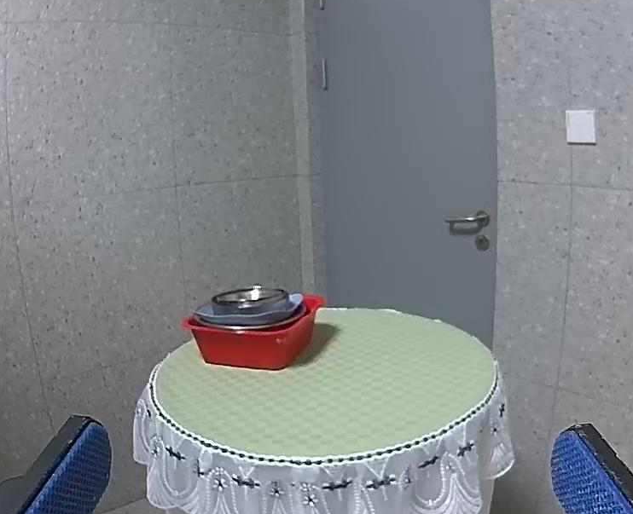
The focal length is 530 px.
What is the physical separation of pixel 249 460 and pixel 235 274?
1.410 m

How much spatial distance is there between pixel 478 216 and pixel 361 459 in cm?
101.3

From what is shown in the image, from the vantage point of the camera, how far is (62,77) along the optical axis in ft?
4.409

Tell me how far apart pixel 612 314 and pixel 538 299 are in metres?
0.216

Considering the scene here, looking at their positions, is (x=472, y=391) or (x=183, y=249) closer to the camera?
(x=472, y=391)

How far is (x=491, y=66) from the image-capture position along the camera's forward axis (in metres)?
1.279

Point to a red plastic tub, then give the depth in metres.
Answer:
[255, 342], 0.721 metres

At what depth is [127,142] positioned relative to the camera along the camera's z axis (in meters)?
1.532

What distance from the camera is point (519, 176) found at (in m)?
1.275

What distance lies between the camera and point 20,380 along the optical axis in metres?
1.382

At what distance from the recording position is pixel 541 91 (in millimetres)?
1177

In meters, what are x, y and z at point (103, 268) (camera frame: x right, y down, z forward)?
(-0.663, 0.035, 1.541)

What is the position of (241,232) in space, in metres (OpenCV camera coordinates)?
(-0.274, -0.091, 1.913)

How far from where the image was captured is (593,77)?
3.469 ft

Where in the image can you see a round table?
[328,401]

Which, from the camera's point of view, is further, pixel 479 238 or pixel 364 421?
pixel 479 238

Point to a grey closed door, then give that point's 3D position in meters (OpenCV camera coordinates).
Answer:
(404, 119), at (0.270, -0.424, 1.565)

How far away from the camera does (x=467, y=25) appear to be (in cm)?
130.2

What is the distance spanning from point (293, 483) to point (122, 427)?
1.327 metres
